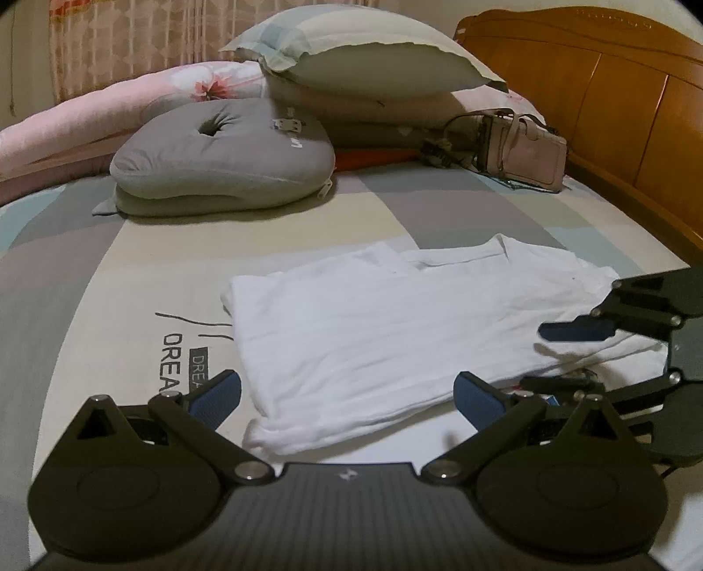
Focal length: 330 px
In this image, the depth of the point at column 303, row 190 is roughly 38.5 cm.
Of the pair the point at column 574, row 110 and the point at column 580, row 326, the one farther out is the point at column 574, row 110.
The point at column 127, row 90 lies at roughly 42.9 cm from the camera.
Measured point to point, the point at column 530, row 60 and the point at column 461, row 181 are 88.2 cm apart.
The point at column 461, row 181 sits 53.7 cm from the camera.
The distance from the camera to the point at column 353, row 349 is 21.6 cm.
The distance from the camera to the point at column 530, row 60 comes out to 84.1 cm.
